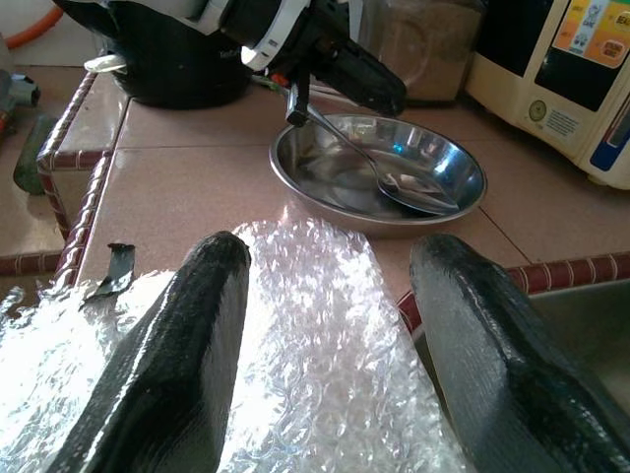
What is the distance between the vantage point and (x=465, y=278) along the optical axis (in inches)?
2.92

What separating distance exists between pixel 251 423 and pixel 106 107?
1.381 feet

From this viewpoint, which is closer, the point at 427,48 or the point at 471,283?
the point at 471,283

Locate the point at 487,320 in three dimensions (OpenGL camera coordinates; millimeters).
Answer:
(30, -16, -65)

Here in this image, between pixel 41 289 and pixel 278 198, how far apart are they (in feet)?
0.55

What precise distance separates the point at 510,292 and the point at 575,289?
0.814ft

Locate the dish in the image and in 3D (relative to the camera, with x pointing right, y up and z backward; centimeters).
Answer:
(447, 198), at (10.8, 2.4, -31.0)

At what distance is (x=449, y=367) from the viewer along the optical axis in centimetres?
7.9

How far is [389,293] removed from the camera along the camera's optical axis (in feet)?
0.60

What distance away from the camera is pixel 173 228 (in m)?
0.28

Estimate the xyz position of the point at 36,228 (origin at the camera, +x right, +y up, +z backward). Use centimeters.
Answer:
(-32.0, 0.0, -45.3)

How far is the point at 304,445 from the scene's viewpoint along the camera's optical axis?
0.430 feet

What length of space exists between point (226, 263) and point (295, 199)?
0.766 feet

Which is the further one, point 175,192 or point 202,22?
point 175,192

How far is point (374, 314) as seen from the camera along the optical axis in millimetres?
171

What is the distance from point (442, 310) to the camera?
83mm

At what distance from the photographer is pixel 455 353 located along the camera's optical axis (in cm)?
7.6

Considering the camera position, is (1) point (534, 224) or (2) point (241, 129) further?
(2) point (241, 129)
